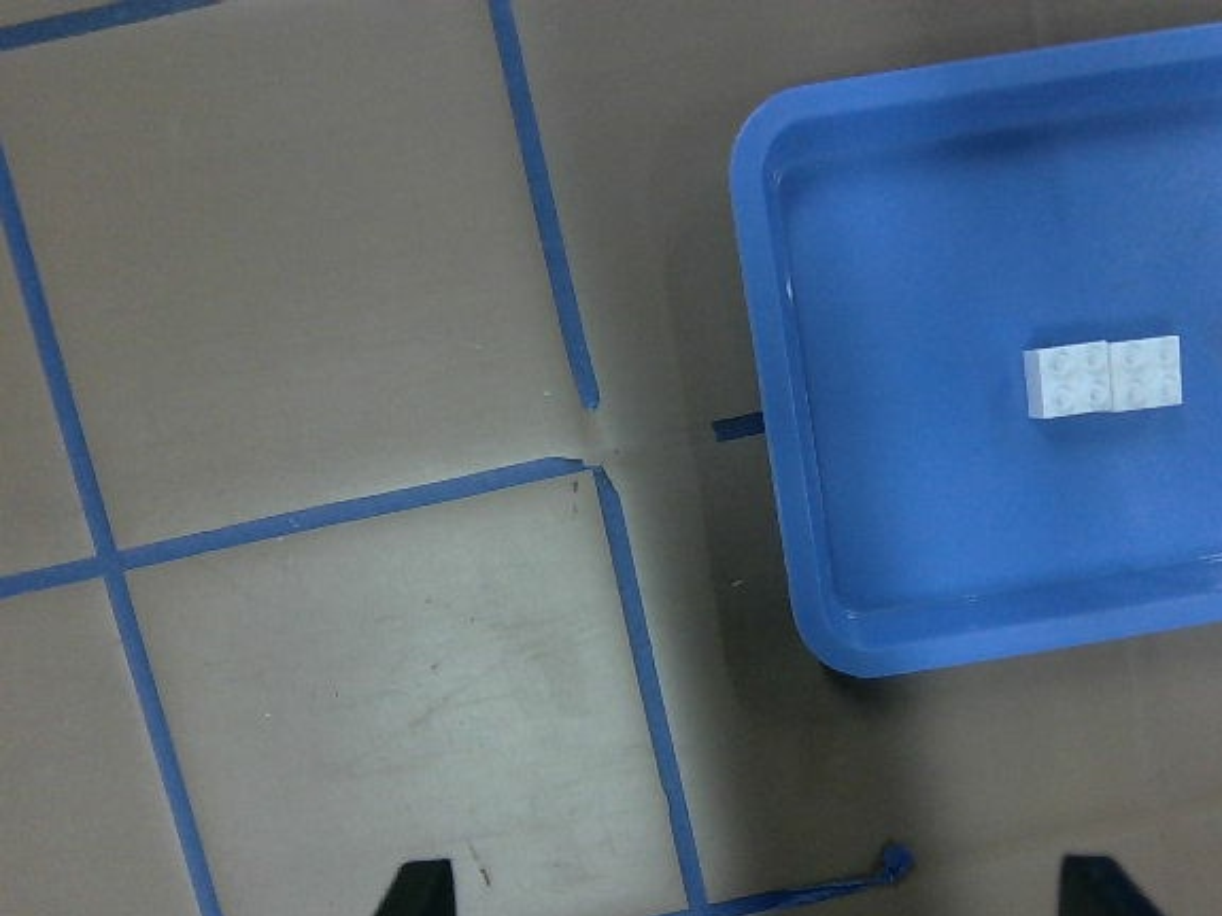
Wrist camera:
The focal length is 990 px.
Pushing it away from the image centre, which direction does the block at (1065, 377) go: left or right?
Right

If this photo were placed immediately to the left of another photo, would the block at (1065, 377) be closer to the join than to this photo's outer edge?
Yes

